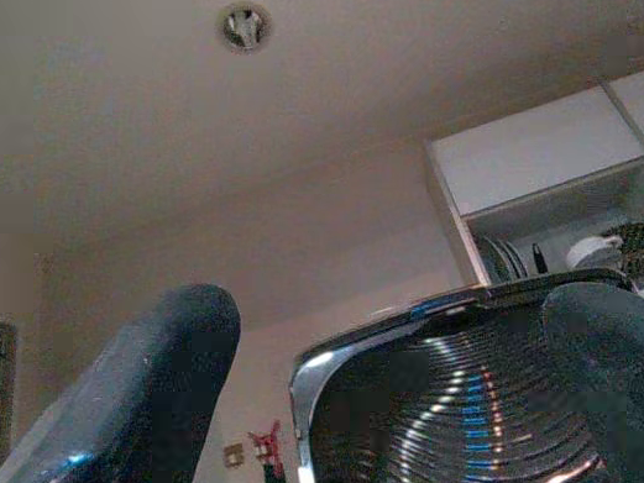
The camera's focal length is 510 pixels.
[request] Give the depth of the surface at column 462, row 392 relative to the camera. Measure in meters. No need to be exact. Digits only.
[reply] 0.58
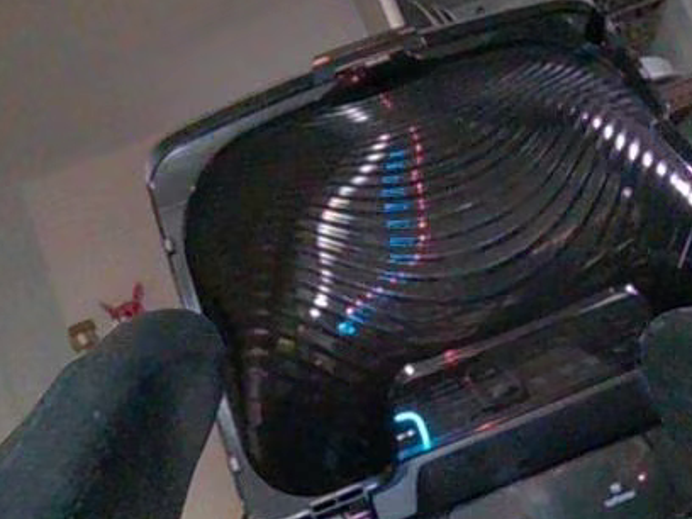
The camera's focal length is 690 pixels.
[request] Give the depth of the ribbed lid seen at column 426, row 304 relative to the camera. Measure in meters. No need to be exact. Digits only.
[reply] 0.56
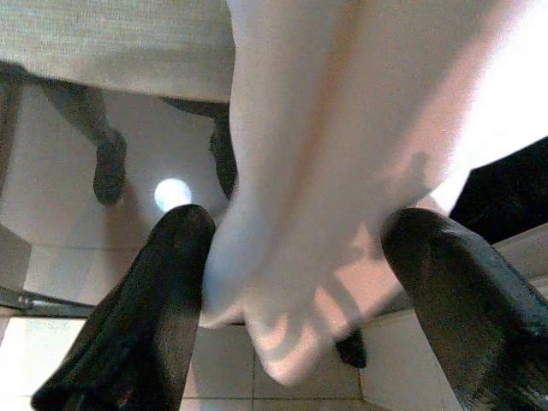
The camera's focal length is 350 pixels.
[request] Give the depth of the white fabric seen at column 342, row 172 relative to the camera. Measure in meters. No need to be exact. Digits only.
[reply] 0.08
